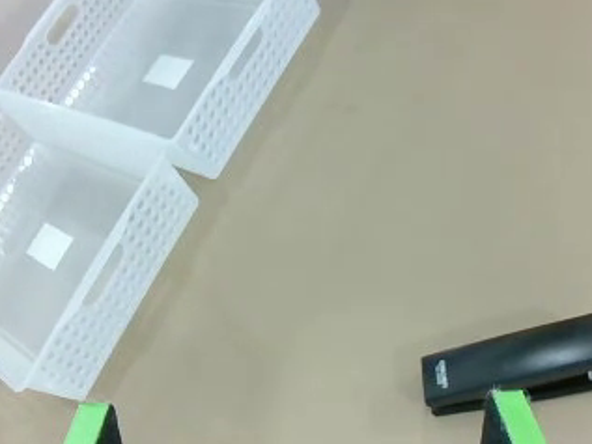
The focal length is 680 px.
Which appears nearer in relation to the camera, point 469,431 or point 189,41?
point 469,431

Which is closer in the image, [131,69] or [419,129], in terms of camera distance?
[419,129]

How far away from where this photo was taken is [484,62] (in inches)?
20.01

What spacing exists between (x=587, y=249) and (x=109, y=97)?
0.490 metres

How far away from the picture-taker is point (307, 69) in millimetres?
582

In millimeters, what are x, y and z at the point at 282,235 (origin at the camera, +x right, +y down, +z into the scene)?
(-10, 11, 512)

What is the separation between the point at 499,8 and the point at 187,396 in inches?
15.60

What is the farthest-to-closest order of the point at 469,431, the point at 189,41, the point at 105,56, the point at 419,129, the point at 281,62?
the point at 105,56 > the point at 189,41 > the point at 281,62 > the point at 419,129 > the point at 469,431

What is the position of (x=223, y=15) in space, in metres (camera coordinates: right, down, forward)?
(-0.073, -0.209, 0.662)

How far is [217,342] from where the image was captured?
491 millimetres

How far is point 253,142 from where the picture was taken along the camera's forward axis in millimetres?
568

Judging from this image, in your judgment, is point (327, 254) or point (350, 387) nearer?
point (350, 387)

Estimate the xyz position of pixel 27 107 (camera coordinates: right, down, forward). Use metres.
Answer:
(-0.262, -0.112, 0.619)

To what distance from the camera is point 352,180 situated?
1.671 ft

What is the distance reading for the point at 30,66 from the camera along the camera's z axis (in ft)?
2.220

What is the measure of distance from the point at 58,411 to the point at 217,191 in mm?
228

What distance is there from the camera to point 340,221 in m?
0.497

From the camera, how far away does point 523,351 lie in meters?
0.356

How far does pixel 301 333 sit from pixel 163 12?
0.418 m

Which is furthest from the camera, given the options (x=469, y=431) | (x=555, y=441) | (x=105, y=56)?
(x=105, y=56)

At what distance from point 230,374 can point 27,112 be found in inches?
13.54

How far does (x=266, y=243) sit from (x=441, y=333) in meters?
0.157

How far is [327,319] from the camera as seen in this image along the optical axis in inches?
18.23
